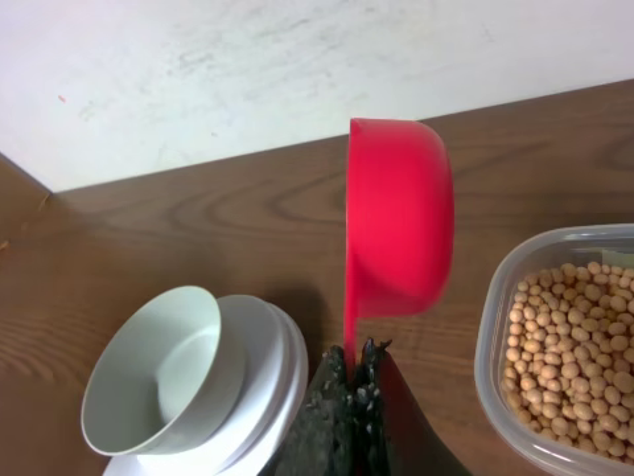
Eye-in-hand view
Determine whether point column 266, row 343 or point column 587, row 237 is closer to the camera.
[A] point column 587, row 237
[B] point column 266, row 343
A
Tell which is farther away: point column 556, row 455 or point column 242, row 306.
[A] point column 556, row 455
[B] point column 242, row 306
B
Who's closer to the camera, point column 305, row 321 or point column 175, row 39?
[A] point column 175, row 39
[B] point column 305, row 321
B
Camera distance of point column 241, row 86?
[A] 30.9 cm
[B] 51.3 cm
[C] 11.2 cm
[D] 18.6 cm
B
Find the real distance, not the image one, between point column 175, row 39 and point column 556, row 455.
[A] 9.8 cm
[B] 52.1 cm
[C] 29.9 cm
[D] 17.2 cm
B
Compute the norm of the vector from point column 266, row 343 to point column 241, row 86.
[A] 15.0 cm
[B] 71.2 cm
[C] 6.9 cm
[D] 32.7 cm
D
Please determine how far apart point column 587, row 237 and point column 305, row 321 are.
[A] 34.7 cm
[B] 53.4 cm
[C] 82.2 cm
[D] 22.5 cm
D
